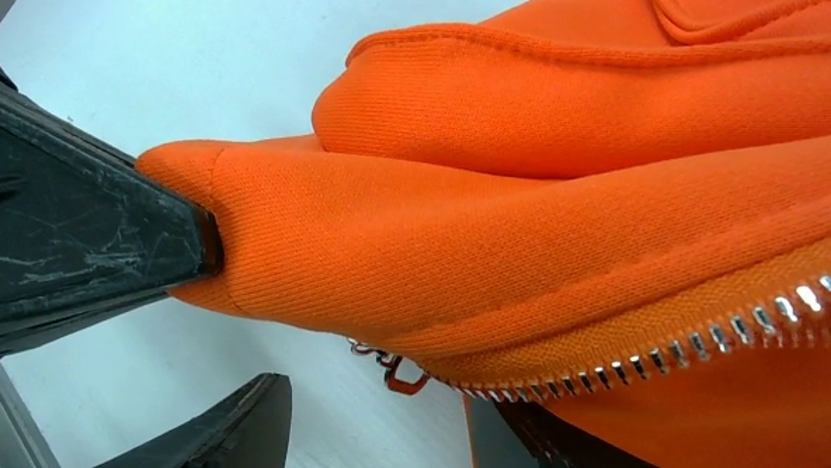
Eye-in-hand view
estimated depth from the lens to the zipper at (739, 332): 7.5 centimetres
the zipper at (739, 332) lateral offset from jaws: Right: 5.0 centimetres
